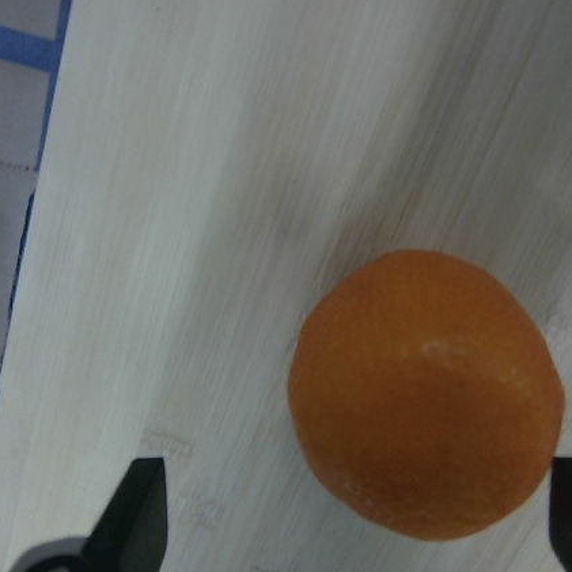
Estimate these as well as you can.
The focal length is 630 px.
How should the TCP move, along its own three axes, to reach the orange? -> right by 1.4 centimetres, up by 2.6 centimetres, back by 1.4 centimetres
